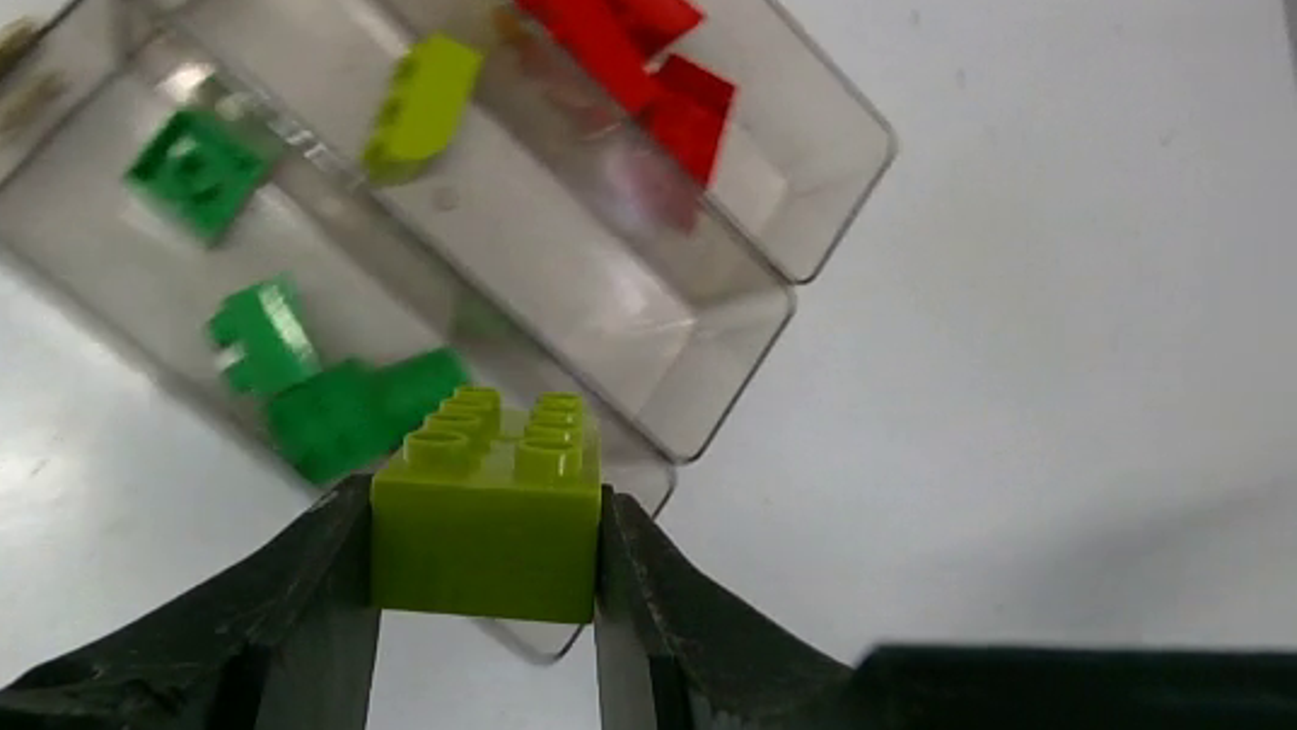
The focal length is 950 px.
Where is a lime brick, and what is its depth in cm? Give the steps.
Position in the image: (419, 119)
Edges: (385, 99), (458, 125)
Apparent size = sqrt((458 - 385)**2 + (125 - 99)**2) = 77 px
Physical size ~ 2.6 cm
Distance from the camera = focal length * physical size / apparent size = 950 * 2.6 / 77 = 32.1 cm
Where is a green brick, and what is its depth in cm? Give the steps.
Position in the image: (489, 494)
Edges: (372, 493), (598, 511)
Apparent size = sqrt((598 - 372)**2 + (511 - 493)**2) = 227 px
Physical size ~ 3.1 cm
Distance from the camera = focal length * physical size / apparent size = 950 * 3.1 / 227 = 13.0 cm
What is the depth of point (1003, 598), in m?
0.443
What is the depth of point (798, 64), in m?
0.350
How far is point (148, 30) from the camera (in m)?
0.290
